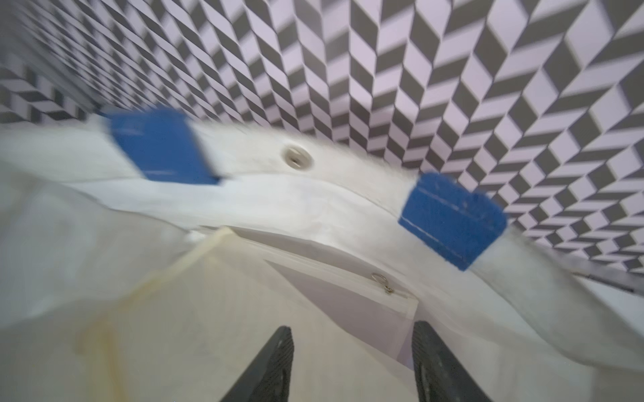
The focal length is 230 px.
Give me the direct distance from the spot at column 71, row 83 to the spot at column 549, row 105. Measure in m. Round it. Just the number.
0.71
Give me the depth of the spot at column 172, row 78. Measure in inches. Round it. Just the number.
12
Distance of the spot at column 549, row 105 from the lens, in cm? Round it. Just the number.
18
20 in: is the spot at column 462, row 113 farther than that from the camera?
no
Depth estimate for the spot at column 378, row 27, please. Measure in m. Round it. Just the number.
0.17
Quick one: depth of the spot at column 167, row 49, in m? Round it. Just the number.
0.27
